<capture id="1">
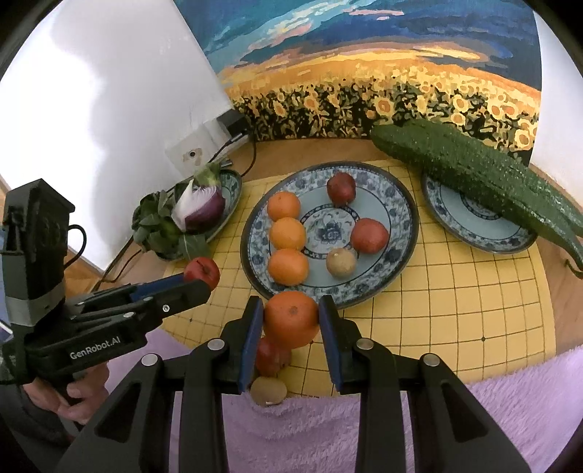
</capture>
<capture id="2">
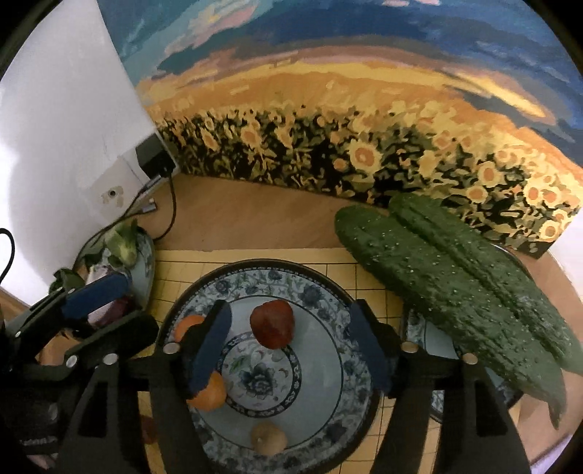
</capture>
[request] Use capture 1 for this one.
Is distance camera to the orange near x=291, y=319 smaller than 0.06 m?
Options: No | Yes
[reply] No
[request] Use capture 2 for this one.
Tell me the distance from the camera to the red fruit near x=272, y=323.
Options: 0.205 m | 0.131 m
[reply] 0.131 m
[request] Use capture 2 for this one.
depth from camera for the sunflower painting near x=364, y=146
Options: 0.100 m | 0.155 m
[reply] 0.155 m
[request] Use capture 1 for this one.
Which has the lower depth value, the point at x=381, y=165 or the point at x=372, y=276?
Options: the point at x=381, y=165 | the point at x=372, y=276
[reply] the point at x=372, y=276
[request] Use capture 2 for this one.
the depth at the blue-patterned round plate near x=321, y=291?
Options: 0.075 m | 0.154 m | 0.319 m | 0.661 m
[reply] 0.154 m
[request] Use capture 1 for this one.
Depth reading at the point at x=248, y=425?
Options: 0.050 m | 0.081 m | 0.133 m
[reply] 0.133 m
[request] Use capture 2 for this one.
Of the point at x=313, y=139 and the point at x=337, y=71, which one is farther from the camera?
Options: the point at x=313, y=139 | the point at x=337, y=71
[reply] the point at x=313, y=139
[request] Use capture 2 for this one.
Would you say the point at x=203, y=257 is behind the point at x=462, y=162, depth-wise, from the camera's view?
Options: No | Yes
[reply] Yes
